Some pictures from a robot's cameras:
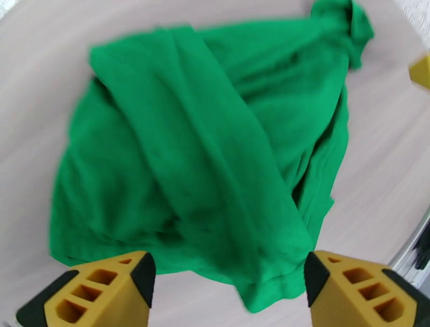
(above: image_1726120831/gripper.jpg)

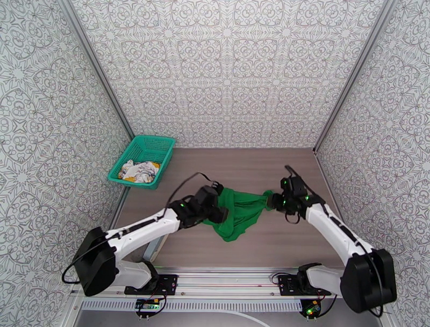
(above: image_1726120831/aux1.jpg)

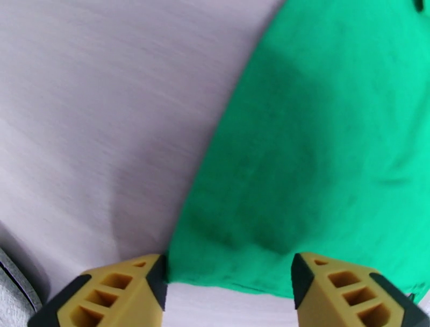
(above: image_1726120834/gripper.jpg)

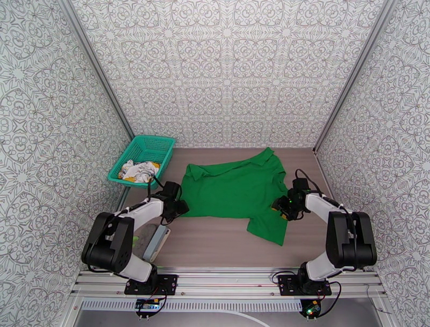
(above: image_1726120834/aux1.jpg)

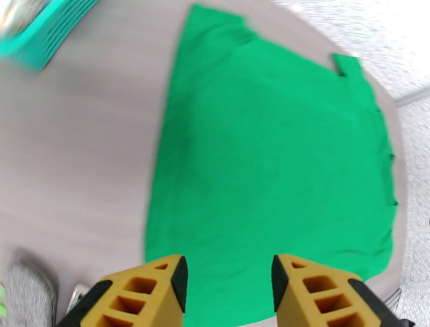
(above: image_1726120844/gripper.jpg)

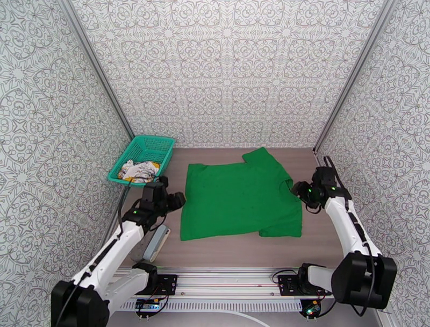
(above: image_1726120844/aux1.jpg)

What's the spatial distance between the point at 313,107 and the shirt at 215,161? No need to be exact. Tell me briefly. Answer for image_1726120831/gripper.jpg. 0.10 m or so.
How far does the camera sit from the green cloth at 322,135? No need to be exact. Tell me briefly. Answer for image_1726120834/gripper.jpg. Around 0.09 m.
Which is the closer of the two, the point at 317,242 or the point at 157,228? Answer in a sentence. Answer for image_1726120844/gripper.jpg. The closer one is the point at 157,228.
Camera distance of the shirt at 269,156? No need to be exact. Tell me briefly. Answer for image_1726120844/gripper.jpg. 0.30 m, roughly.
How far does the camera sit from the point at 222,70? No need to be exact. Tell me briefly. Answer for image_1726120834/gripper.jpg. Around 0.08 m.
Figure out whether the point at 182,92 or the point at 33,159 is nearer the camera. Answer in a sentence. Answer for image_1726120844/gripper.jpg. The point at 33,159 is in front.
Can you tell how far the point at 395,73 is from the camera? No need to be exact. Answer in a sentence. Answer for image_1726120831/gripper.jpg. I'd say 0.26 m.
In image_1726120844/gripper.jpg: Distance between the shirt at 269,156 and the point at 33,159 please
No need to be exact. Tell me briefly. Around 0.29 m.
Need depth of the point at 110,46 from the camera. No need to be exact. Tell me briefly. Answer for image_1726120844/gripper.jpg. Looks like 0.23 m.
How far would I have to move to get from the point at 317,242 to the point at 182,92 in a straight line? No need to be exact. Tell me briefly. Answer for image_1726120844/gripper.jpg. roughly 0.30 m
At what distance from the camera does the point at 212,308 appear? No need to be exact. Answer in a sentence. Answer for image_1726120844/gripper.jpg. The depth is 0.22 m.
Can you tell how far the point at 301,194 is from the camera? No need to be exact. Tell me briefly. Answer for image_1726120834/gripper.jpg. Somewhere near 0.09 m.
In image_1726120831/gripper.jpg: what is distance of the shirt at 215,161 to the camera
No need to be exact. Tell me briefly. 0.15 m or so.
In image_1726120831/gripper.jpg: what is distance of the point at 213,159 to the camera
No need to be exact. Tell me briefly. 0.15 m, roughly.
